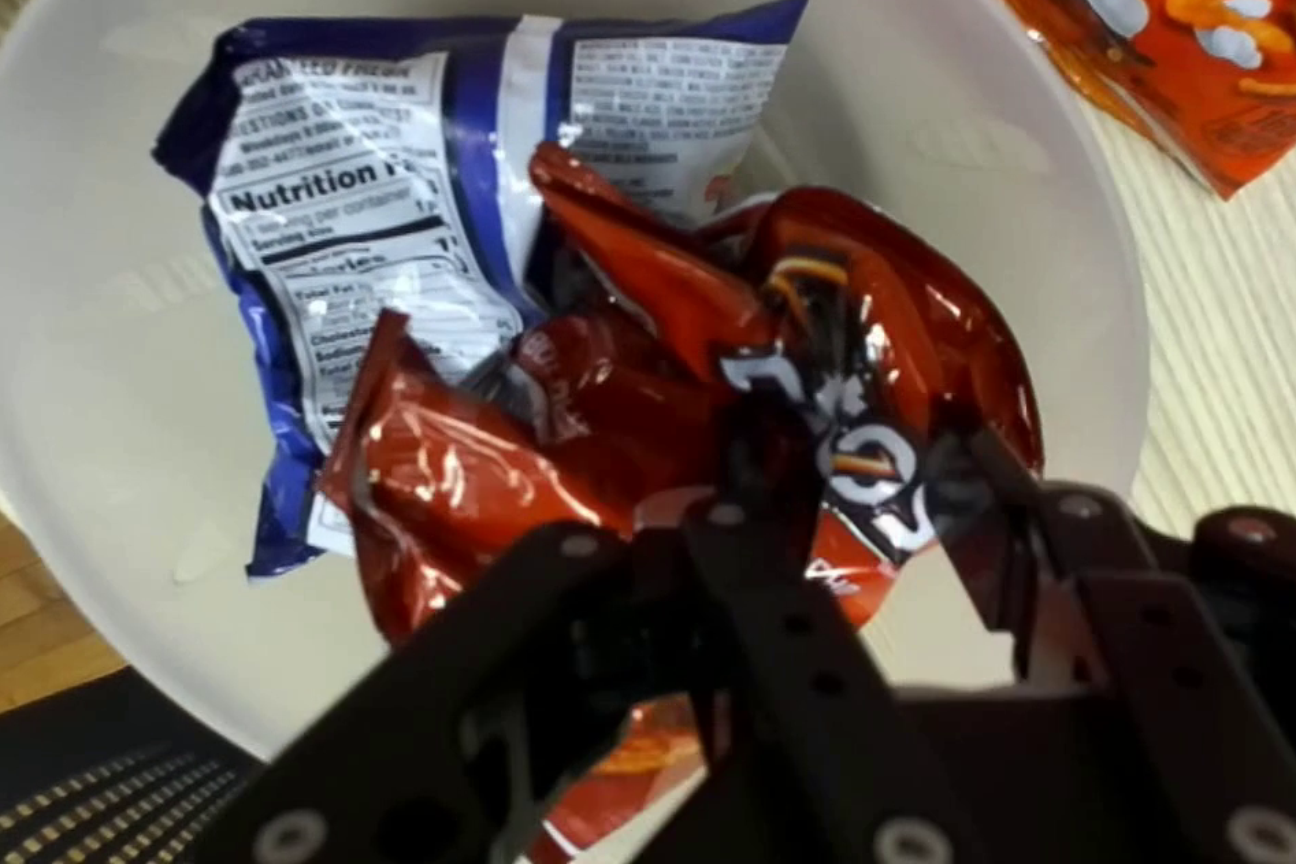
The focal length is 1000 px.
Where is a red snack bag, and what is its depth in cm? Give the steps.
Position in the image: (797, 304)
Edges: (351, 397), (1025, 371)
Size in the image = √((1025 − 351)² + (397 − 371)²) = 675 px
Actual size ≈ 10.9 cm
Distance = focal length × actual size ÷ size in the image = 1000 × 10.9 ÷ 675 = 16.1 cm
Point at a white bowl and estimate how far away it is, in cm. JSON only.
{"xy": [924, 115], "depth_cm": 22.5}
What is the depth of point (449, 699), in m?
0.092
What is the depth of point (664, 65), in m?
0.174
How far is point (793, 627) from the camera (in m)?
0.096
